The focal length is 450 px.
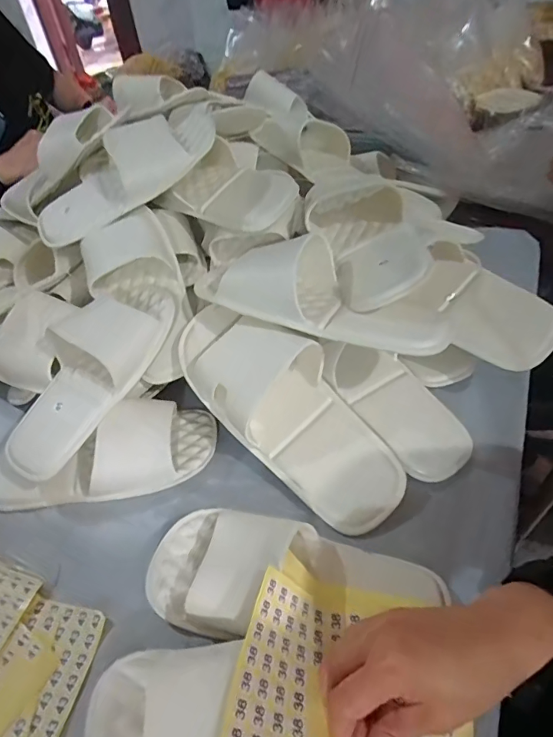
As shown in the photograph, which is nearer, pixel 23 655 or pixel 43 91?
pixel 23 655

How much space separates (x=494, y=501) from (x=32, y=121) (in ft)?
4.461

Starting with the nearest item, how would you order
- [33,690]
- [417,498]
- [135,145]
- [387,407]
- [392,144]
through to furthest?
[33,690] → [417,498] → [387,407] → [135,145] → [392,144]

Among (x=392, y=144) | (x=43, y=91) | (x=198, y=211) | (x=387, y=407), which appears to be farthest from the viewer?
(x=43, y=91)

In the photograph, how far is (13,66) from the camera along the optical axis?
3.723ft

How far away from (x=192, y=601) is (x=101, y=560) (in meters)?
0.116

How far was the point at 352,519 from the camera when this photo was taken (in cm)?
39.9

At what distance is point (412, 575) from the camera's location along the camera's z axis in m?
0.363

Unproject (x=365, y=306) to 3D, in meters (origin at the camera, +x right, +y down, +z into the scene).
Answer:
(0.085, -0.060, 0.437)

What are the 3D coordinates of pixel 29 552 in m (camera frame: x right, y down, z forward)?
(-0.226, 0.169, 0.409)

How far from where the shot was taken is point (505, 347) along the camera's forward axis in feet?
1.523

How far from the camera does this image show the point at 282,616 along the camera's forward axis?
0.312 metres

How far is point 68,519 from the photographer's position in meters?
0.426

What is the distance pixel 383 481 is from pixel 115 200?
425 millimetres

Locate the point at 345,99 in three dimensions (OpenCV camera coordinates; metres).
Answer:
(0.125, -0.484, 0.821)

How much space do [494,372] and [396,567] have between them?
242 mm

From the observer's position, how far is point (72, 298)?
53.6 cm

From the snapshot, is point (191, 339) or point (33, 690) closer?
point (33, 690)

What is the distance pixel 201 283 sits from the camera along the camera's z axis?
0.509 m

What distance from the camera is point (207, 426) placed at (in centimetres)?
48.7

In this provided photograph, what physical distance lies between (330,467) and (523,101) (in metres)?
0.974

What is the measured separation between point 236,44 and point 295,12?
0.514 m

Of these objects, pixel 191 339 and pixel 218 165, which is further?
pixel 218 165
